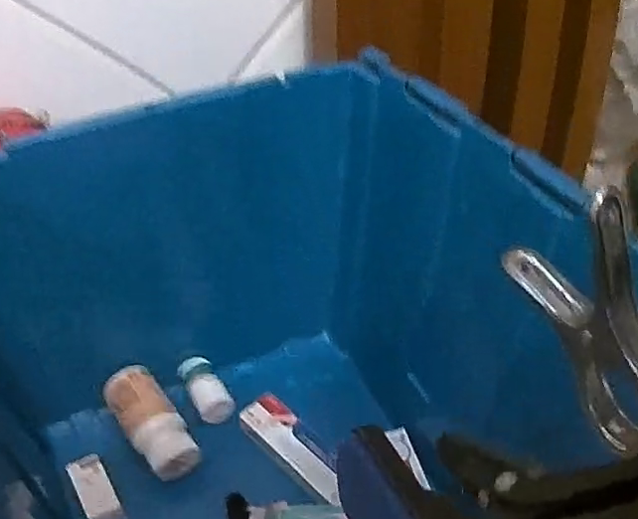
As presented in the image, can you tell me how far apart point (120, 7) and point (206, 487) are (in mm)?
505

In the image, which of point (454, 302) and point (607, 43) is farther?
point (607, 43)

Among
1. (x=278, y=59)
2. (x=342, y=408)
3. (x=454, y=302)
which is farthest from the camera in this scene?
(x=278, y=59)

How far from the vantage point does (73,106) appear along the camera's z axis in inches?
25.53

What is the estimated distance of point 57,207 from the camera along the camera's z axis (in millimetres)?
406

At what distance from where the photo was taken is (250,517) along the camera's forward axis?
0.47 metres

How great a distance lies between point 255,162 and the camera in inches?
18.79

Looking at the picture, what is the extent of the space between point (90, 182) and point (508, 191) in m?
0.28

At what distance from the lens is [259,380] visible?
58.2cm

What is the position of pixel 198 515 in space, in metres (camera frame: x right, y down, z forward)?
(-0.091, 0.212, 0.469)

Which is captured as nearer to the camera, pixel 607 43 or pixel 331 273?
pixel 331 273

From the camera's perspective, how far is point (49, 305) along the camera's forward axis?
0.44 meters

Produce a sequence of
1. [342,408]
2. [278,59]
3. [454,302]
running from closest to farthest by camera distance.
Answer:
[454,302] < [342,408] < [278,59]

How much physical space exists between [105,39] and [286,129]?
0.29m

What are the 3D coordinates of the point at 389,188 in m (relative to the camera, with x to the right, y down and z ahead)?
(0.058, -0.057, 0.494)

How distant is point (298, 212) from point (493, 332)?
0.20 metres

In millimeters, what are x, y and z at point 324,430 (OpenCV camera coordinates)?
(9, 154, 545)

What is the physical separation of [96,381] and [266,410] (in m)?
0.16

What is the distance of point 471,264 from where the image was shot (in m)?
0.42

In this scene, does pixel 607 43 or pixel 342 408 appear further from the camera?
pixel 607 43

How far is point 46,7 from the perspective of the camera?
571 millimetres

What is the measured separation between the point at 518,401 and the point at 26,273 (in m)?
0.37

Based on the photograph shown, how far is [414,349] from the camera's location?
0.51 metres
